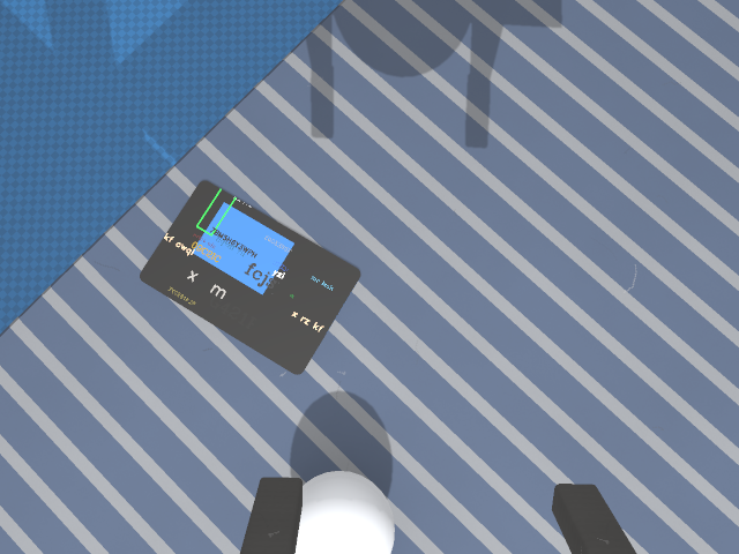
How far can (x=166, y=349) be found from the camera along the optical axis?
261mm

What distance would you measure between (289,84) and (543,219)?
133 mm

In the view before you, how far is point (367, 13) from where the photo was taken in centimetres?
28.4

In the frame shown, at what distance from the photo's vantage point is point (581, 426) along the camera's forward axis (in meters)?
0.252

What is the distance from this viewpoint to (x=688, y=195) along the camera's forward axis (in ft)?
0.874

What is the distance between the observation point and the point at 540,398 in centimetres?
25.4

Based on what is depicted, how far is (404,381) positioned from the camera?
257mm

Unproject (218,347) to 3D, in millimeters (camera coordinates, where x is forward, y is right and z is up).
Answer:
(261, -66, -31)

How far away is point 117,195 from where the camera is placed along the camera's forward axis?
0.986m

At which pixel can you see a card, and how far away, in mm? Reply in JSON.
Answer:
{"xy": [251, 276], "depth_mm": 265}

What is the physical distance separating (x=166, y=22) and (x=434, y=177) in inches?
37.07

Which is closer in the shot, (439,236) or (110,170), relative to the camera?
(439,236)

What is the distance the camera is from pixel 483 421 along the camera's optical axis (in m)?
0.253

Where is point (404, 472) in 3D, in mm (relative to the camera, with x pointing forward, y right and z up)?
(251, 15, -83)

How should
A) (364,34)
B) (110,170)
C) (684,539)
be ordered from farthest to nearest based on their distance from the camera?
(110,170)
(364,34)
(684,539)

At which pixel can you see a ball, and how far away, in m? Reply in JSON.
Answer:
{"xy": [344, 516], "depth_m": 0.210}

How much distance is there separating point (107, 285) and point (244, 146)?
0.088 m

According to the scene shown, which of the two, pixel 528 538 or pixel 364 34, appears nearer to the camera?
pixel 528 538

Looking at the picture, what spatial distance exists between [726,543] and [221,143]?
0.277 meters
